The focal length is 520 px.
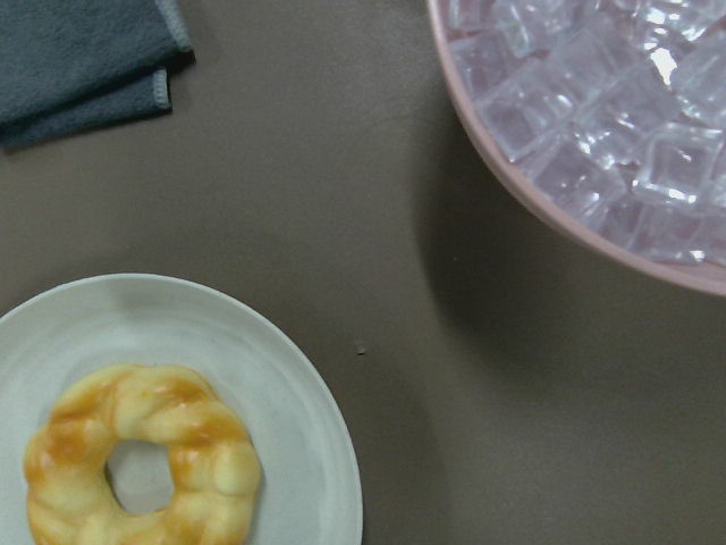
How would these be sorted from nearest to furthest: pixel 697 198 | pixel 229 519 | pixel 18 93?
1. pixel 697 198
2. pixel 229 519
3. pixel 18 93

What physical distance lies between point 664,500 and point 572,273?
0.364 feet

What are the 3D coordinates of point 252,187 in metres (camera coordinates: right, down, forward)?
(-0.055, -0.040, 0.255)

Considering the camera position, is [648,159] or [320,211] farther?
[320,211]

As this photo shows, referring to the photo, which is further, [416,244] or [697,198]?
[416,244]

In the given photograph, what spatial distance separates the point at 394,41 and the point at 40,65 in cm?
17.1

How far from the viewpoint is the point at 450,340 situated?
247mm

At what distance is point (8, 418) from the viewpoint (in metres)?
0.25

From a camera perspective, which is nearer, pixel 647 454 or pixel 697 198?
pixel 697 198

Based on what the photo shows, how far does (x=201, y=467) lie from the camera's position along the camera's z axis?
0.22 m

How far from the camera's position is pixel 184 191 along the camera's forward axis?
10.14 inches

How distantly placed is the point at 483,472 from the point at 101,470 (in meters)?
0.17

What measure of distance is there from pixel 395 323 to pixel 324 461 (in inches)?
2.81

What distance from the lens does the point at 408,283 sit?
249 mm

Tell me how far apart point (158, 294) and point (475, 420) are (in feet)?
0.52

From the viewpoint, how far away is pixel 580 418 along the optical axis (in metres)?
0.24

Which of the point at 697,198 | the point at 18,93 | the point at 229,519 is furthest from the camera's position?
the point at 18,93

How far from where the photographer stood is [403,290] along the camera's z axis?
0.817 ft

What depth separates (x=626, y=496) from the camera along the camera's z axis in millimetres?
239

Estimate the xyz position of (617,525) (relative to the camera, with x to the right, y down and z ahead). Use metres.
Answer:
(0.116, 0.116, 0.239)

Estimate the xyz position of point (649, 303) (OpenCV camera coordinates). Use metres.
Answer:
(0.131, 0.015, 0.241)

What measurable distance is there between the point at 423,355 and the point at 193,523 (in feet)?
0.40

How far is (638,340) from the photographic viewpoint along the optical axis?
241mm
